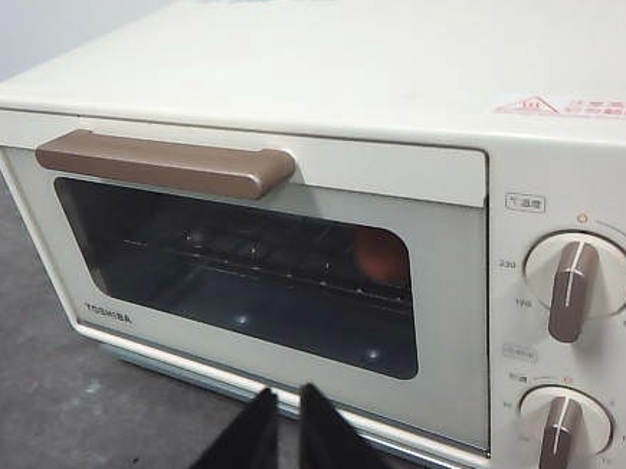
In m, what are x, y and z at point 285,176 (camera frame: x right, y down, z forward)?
(-0.011, -0.024, 0.269)

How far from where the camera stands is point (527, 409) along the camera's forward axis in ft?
0.92

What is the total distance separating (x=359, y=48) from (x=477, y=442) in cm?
20.1

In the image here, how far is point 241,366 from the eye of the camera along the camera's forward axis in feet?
1.26

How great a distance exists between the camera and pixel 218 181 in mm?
263

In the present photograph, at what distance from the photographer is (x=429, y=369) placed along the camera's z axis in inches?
11.92

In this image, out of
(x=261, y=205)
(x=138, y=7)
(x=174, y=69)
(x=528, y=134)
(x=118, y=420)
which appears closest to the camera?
(x=528, y=134)

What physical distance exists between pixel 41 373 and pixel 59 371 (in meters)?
0.01

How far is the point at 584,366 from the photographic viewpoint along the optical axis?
0.838 ft

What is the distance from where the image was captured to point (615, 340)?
0.24 meters

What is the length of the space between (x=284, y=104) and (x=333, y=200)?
4.6 cm

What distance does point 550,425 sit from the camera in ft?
0.85

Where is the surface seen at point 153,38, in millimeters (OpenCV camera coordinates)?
(-99, -122, 403)

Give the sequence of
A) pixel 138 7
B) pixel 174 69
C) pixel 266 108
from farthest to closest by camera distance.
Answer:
pixel 138 7 > pixel 174 69 > pixel 266 108

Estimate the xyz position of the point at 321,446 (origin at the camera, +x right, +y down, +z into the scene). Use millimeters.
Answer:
(1, 31, 93)

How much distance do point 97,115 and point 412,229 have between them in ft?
0.54

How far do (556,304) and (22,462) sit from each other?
33.4 centimetres

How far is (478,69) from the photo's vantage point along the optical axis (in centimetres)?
27.7

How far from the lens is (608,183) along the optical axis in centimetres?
21.4

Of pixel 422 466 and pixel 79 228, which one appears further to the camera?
pixel 79 228

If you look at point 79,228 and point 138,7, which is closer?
point 79,228

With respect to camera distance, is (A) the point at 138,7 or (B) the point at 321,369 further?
(A) the point at 138,7

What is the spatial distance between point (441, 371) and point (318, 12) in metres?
0.23
